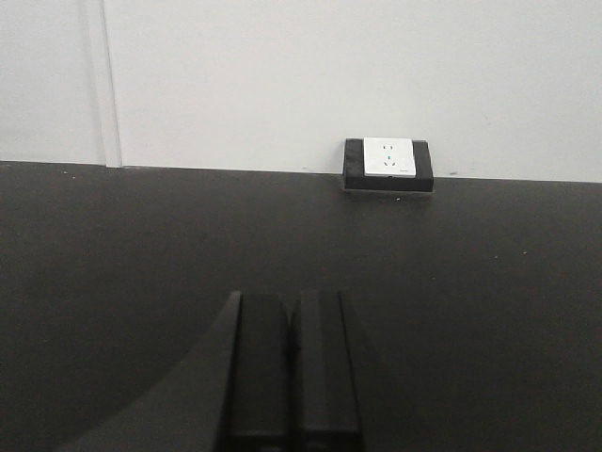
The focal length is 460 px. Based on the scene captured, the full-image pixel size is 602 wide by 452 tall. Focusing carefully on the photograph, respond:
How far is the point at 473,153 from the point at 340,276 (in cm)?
45.9

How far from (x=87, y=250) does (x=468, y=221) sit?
1.665ft

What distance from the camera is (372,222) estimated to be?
651mm

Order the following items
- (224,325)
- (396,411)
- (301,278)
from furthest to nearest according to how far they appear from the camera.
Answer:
1. (301,278)
2. (224,325)
3. (396,411)

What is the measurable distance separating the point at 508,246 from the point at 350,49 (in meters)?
0.406

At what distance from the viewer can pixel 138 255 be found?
54.1 cm

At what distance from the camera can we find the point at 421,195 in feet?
2.480

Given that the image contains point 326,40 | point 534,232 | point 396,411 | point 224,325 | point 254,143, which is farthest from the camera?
point 254,143

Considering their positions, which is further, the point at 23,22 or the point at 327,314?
the point at 23,22

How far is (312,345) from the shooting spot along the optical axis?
0.305ft

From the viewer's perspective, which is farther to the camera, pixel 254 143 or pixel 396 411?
pixel 254 143

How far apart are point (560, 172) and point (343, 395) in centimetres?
90.0

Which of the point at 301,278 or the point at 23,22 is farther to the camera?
the point at 23,22

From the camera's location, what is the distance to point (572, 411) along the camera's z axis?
13.20 inches

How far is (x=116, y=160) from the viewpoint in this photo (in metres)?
0.863

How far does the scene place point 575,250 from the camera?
581 mm

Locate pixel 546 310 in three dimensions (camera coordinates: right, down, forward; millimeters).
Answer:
(251, 102, 458)

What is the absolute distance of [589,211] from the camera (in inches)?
27.90

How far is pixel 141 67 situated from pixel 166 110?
0.269ft

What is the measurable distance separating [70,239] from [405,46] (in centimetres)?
59.0

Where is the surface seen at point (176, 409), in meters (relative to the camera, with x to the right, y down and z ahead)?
(-0.018, 0.032, 0.074)

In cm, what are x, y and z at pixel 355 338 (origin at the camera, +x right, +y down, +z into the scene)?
(1.4, 2.8, 9.8)

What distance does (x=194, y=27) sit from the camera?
2.556 feet
